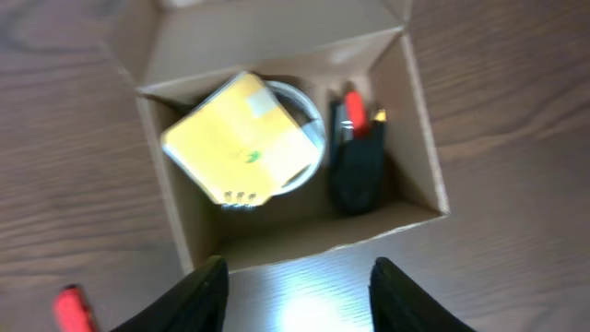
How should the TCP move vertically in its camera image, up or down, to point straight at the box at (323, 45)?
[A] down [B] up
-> [B] up
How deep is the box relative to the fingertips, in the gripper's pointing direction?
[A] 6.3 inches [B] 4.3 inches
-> [A] 6.3 inches
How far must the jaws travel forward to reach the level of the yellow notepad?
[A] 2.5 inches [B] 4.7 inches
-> [B] 4.7 inches
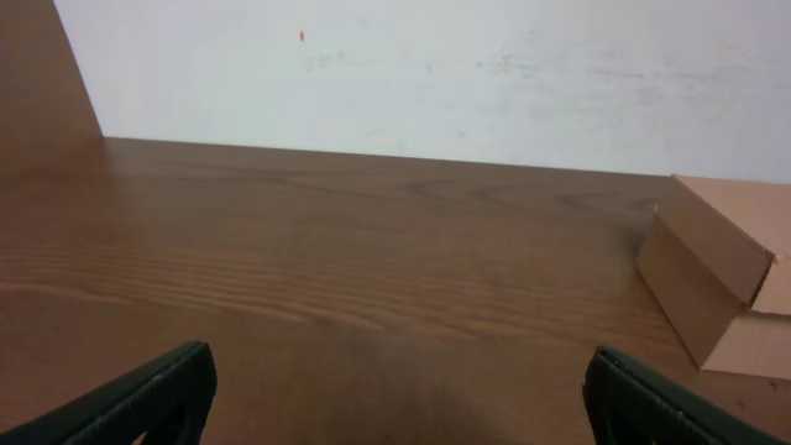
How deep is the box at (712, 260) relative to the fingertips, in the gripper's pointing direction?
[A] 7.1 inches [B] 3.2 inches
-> [A] 7.1 inches
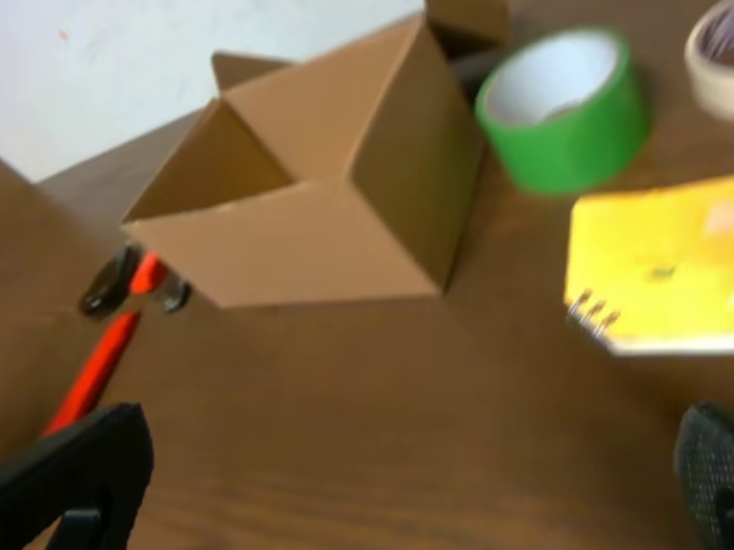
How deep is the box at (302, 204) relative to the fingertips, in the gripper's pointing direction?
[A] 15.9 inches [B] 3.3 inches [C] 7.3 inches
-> [C] 7.3 inches
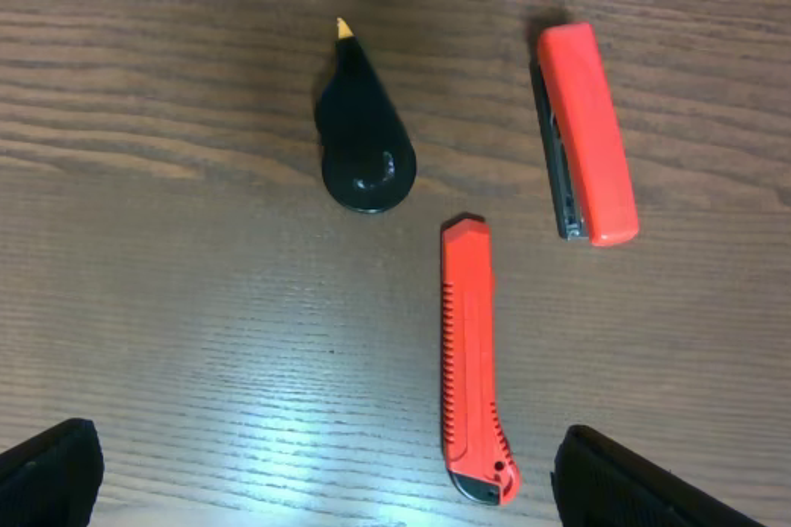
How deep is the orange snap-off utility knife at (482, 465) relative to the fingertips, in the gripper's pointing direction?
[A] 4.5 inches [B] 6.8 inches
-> [A] 4.5 inches
